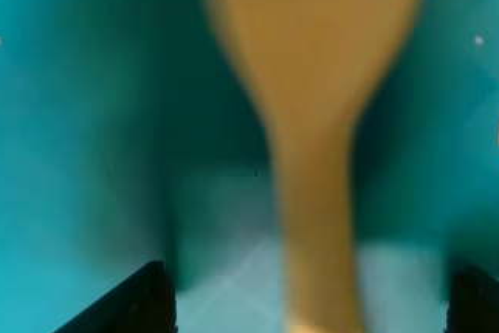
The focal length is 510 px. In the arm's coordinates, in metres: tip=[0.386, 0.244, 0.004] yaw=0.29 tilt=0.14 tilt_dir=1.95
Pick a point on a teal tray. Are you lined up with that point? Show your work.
Teal tray: at (44, 152)
Where the gripper would land: (309, 285)
Gap right in the picture ≈ -0.051 m
Gap up in the picture ≈ 0.025 m
Picture right, in the arm's axes = (cos(yaw), sin(yaw)) = (cos(0.29), sin(0.29)) = (0.958, 0.286)
Picture up, in the arm's axes = (-sin(yaw), cos(yaw)) = (-0.286, 0.958)
Move = gap right * picture right + gap up * picture up = -0.051 * (0.958, 0.286) + 0.025 * (-0.286, 0.958) = (-0.056, 0.009) m
New position = tip + move = (0.386, 0.244) + (-0.056, 0.009) = (0.330, 0.253) m
Length of the move = sqrt((-0.056)^2 + 0.009^2) = 0.057 m
Lined up (within 0.02 m)? 0.057 >= 0.02, so no
